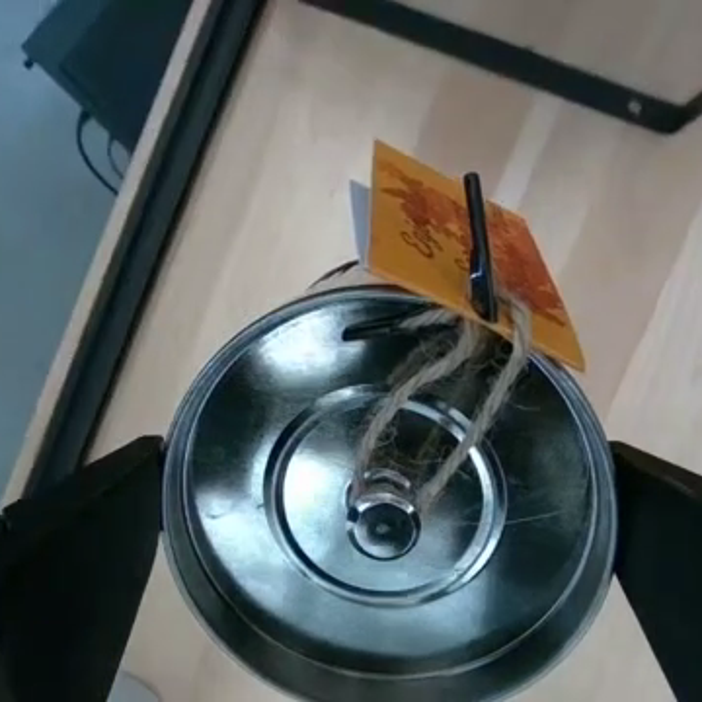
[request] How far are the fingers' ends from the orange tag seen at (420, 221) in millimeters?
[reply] ~42 mm
